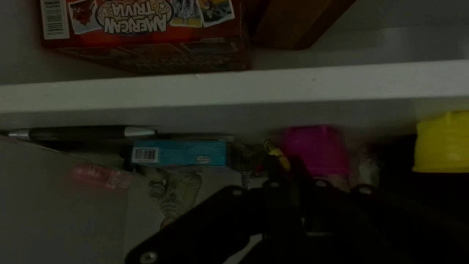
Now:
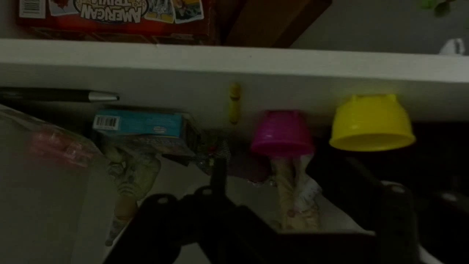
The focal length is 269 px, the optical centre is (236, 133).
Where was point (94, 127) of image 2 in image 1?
[133, 160]
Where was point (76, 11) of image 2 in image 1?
[99, 27]
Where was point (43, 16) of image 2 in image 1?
[67, 36]
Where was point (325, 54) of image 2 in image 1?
[410, 67]
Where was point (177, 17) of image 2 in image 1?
[205, 20]
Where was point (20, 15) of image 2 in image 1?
[45, 37]
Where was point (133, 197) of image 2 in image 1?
[177, 216]
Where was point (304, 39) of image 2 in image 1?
[342, 21]
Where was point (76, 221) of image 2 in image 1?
[122, 230]
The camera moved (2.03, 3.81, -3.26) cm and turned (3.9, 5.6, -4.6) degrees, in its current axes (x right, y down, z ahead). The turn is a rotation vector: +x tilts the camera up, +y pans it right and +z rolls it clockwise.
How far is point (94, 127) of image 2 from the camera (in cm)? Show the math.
Same point in image 1: (133, 160)
Lens distortion: small
Without the rotation = (133, 160) rotated by (-3.9, -5.6, 4.6) degrees = (98, 170)
Disparity in y = 170 − 127 = 43 px
Pixels from centre = 170 − 133 = 37 px
Depth = (focal length × move down − pixels from centre × move ahead) / disparity = (269 × 3.81 − 37 × (-3.26)) / 43 = (1024.89 − (-120.62)) / 43 = 1145.51 / 43 = 26.6 cm
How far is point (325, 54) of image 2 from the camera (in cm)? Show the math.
Same point in image 1: (410, 67)
Lens distortion: small
Without the rotation = (410, 67) rotated by (-3.9, -5.6, 4.6) degrees = (377, 101)
Disparity in x = 377 − 325 = 52 px
Pixels from centre = 377 − 236 = 141 px
Depth = (focal length × move right − pixels from centre × move ahead) / disparity = (269 × 2.03 − 141 × (-3.26)) / 52 = (546.07 − (-459.66)) / 52 = 1005.73 / 52 = 19.3 cm
